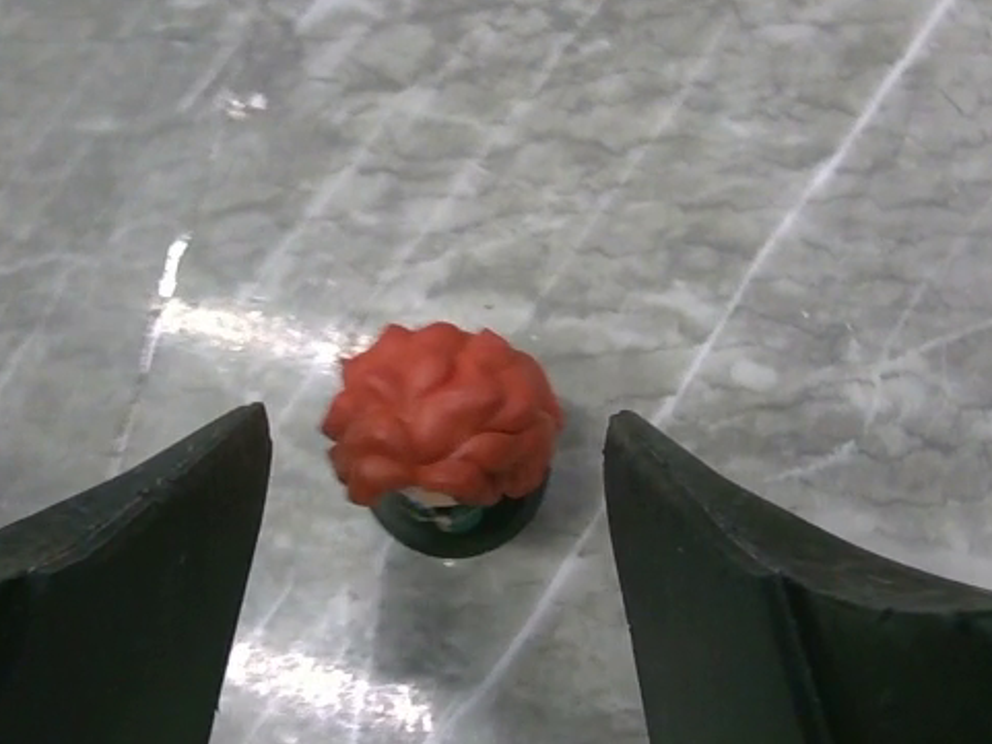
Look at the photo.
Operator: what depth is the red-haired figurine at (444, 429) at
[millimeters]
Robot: 141 mm
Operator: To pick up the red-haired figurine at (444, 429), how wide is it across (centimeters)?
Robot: 4.2 cm
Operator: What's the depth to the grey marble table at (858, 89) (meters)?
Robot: 0.200 m
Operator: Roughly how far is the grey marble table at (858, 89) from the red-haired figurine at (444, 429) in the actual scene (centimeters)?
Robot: 14.1 cm
